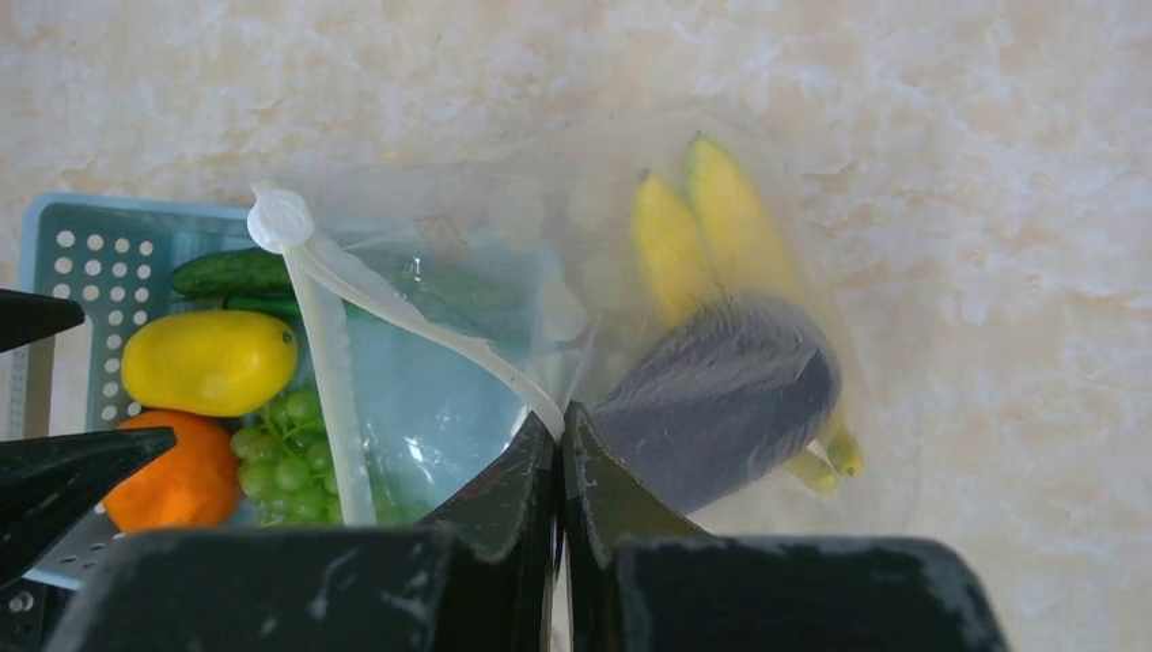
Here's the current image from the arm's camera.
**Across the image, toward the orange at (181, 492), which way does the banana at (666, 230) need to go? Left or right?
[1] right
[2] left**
2

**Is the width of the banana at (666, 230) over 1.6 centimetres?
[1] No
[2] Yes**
2

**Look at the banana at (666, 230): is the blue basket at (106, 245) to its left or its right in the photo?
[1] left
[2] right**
1

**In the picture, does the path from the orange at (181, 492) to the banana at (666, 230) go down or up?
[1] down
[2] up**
2

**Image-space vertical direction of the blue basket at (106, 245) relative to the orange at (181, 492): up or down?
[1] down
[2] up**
2

